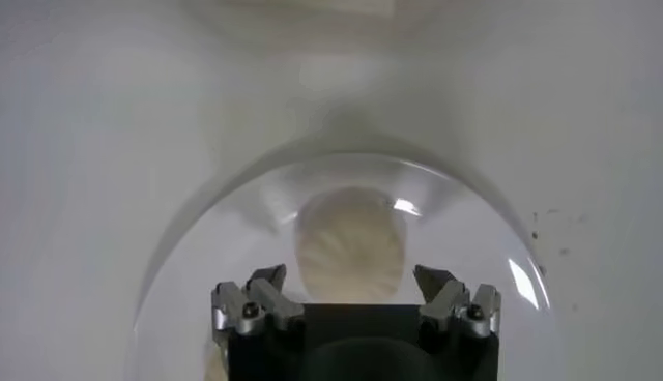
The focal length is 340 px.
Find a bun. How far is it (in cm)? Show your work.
Pixel: (349, 243)
Edge pixels: (295, 245), (405, 245)
Size in pixels = 405 - 295 = 110 px
True size ≈ 8.4 cm
Distance from the camera = focal length × true size / size in pixels = 340 × 8.4 / 110 = 26.0 cm
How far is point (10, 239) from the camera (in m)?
0.242
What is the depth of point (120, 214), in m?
0.249
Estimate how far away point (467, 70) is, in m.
0.276
